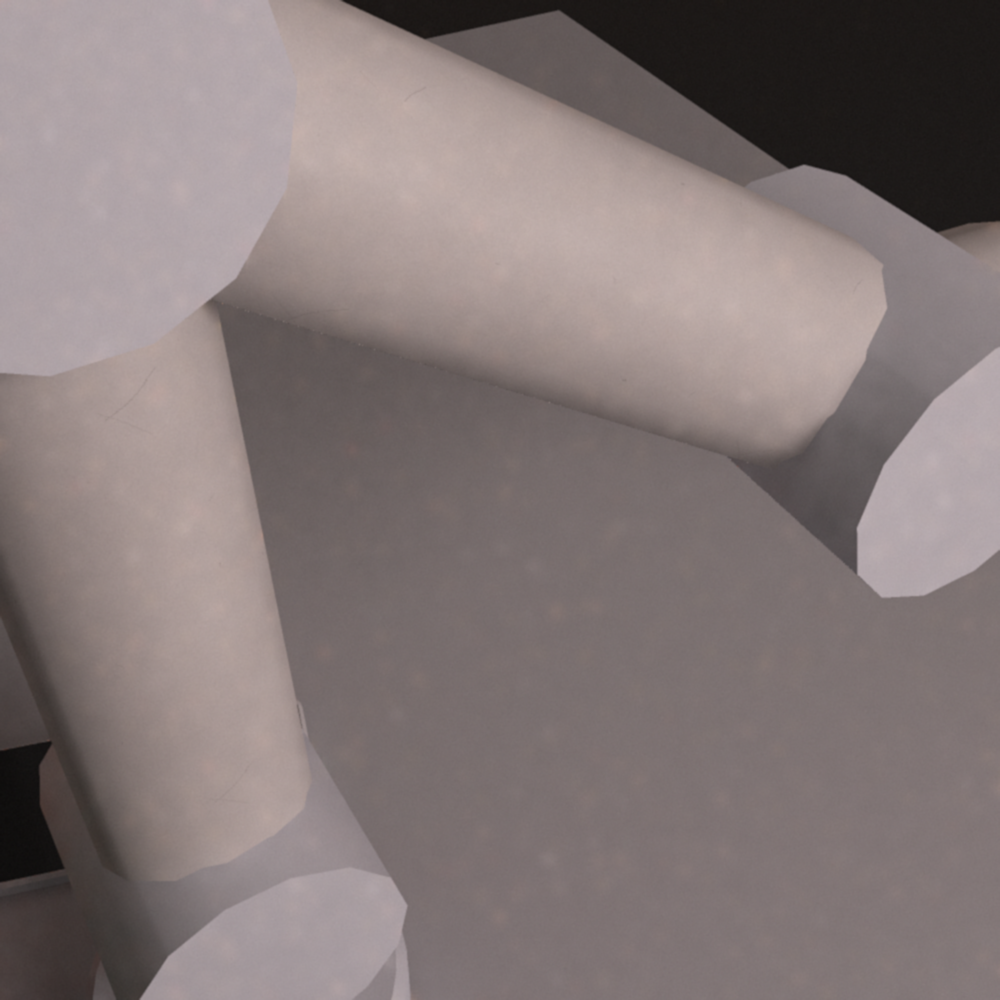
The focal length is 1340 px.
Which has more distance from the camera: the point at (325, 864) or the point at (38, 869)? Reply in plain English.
The more distant is the point at (38, 869).
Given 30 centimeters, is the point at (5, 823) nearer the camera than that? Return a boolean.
False
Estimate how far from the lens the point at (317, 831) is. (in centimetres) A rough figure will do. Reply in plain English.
The point at (317, 831) sits about 40 centimeters away.
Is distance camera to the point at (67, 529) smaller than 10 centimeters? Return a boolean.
False
